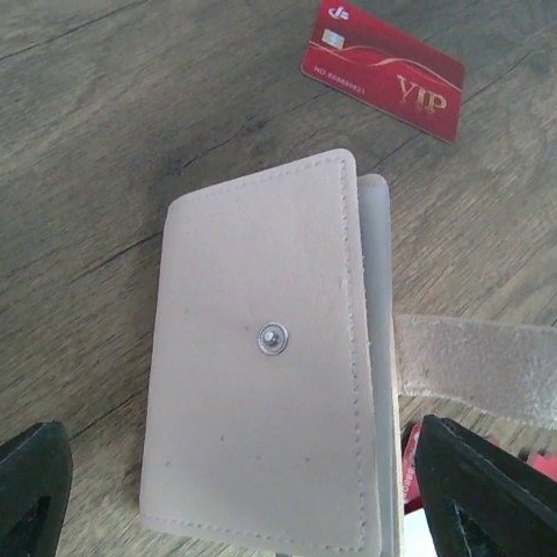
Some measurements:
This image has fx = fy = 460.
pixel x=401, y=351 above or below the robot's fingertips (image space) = above
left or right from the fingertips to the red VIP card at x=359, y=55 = right
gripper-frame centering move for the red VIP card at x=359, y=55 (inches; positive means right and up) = [2.3, 3.1]
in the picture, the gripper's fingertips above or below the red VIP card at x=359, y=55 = below
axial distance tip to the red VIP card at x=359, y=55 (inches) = 7.0
